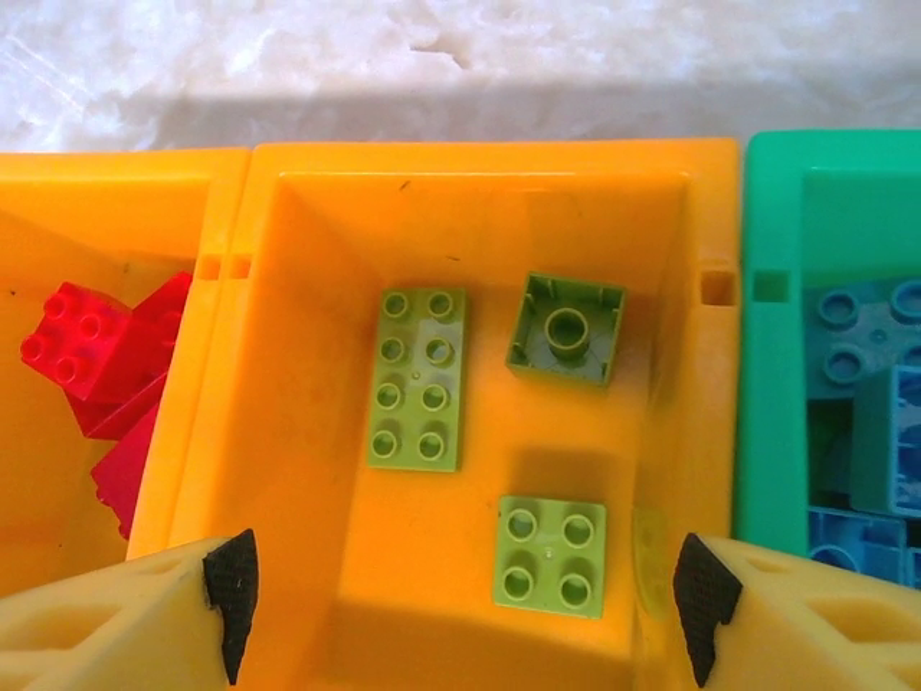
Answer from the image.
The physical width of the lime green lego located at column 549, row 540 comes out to three centimetres.
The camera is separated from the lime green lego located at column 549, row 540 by sixteen centimetres.
